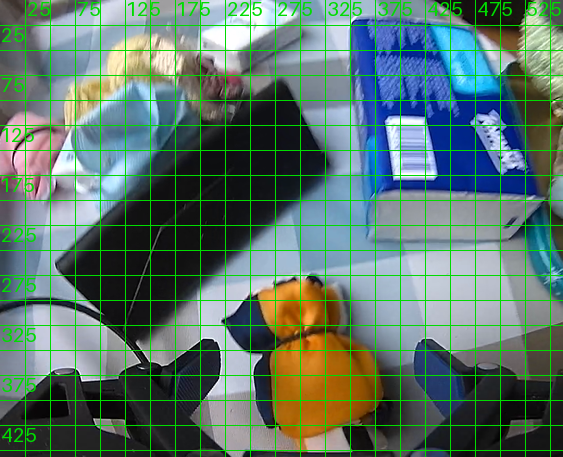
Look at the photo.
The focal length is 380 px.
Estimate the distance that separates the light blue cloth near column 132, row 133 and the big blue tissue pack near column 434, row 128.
163mm.

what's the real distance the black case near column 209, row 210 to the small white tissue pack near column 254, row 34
176mm.

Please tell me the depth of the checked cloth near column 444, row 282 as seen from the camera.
211mm.

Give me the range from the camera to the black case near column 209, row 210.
211mm.

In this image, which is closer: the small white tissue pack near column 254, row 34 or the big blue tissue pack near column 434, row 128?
The big blue tissue pack.

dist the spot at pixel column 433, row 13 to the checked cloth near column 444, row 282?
308mm.

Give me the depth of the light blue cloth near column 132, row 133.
196mm.

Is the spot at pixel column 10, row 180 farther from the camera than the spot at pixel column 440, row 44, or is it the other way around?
The spot at pixel column 10, row 180.

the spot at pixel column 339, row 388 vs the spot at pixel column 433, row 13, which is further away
The spot at pixel column 433, row 13.

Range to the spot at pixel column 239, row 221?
223mm.

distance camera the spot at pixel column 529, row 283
206mm.

